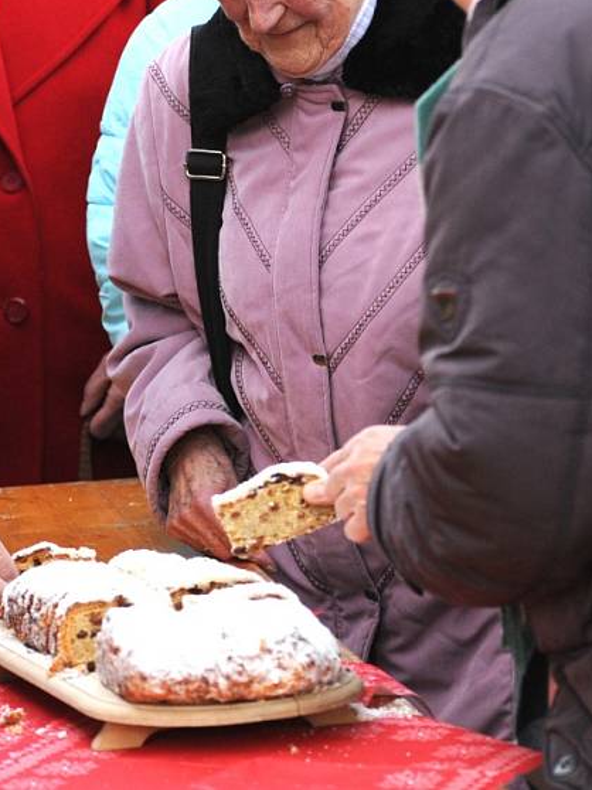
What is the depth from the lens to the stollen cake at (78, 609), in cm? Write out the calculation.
Edge pixels: (109, 562), (25, 647)
Real size parallel to the image plane ≈ 14.2 cm
Apparent size = √((109 − 25)² + (647 − 562)²) = 120 px
Focal length ≈ 1830 px
Depth = focal length × real size / apparent size = 1830 × 14.2 / 120 = 216.6 cm
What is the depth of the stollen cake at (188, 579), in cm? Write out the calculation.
Edge pixels: (108, 561), (262, 580)
Real size parallel to the image plane ≈ 18.5 cm
Apparent size = √((262 − 108)² + (580 − 561)²) = 155 px
Depth = focal length × real size / apparent size = 1830 × 18.5 / 155 = 218.4 cm
